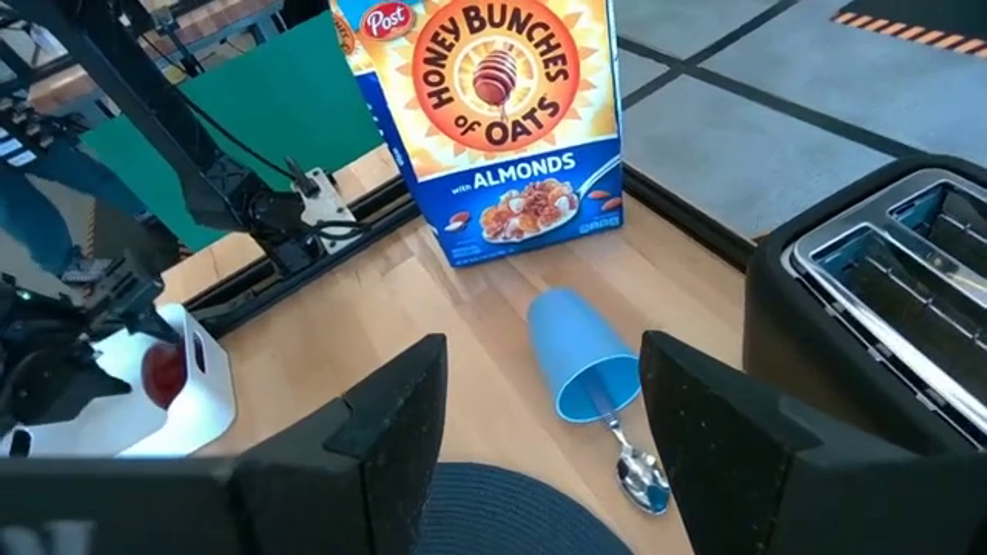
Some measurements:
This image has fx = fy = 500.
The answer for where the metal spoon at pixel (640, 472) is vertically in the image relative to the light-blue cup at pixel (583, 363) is down.
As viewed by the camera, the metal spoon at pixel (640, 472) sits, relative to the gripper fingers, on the right.
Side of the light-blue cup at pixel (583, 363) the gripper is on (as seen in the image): left
